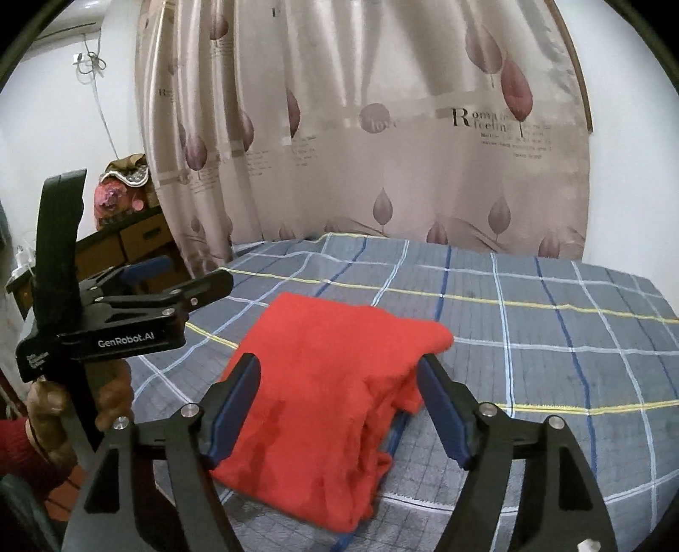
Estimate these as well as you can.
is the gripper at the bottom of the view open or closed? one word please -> open
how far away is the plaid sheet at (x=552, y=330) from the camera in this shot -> about 281 mm
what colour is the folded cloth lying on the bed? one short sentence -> the folded cloth is red.
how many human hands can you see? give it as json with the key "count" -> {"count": 1}
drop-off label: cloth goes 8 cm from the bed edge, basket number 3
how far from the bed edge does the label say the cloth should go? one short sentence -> the label says it should go 8 cm from the bed edge.
